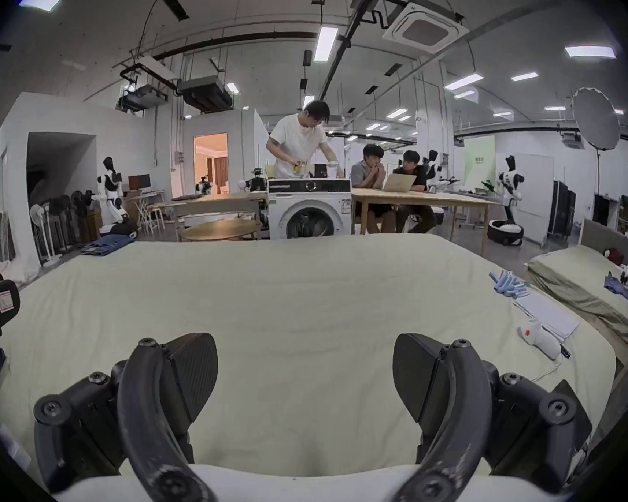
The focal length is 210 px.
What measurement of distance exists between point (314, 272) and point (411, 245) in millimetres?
509

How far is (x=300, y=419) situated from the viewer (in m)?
0.209

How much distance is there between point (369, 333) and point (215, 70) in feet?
28.344

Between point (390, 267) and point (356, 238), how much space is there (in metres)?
0.358

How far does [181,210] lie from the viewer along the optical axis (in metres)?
1.381

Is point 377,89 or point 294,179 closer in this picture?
point 294,179

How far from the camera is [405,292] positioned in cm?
50.2

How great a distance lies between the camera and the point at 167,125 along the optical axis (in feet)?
13.543

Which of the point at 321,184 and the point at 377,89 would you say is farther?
the point at 377,89

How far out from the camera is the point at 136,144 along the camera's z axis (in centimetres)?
366.8

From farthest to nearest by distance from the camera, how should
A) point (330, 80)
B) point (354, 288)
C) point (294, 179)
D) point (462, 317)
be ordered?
1. point (330, 80)
2. point (294, 179)
3. point (354, 288)
4. point (462, 317)

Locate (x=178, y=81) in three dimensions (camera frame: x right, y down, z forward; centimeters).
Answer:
(-352.9, -443.1, 341.2)

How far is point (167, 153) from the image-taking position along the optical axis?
14.466 ft

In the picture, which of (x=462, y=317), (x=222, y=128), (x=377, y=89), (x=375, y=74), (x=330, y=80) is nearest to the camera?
(x=462, y=317)

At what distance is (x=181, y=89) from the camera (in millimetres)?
3286

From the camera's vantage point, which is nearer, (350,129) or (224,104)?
(224,104)

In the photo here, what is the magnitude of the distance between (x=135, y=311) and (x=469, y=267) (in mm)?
1029

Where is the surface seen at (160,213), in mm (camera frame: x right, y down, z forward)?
(-3085, -724, 3389)

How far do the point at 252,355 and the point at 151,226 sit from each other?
436.2cm

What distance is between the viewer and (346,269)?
64.2 centimetres

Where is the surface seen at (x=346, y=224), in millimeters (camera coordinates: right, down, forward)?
(232, -192, 1479)

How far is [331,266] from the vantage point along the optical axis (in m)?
0.660

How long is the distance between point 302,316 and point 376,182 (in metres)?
1.960
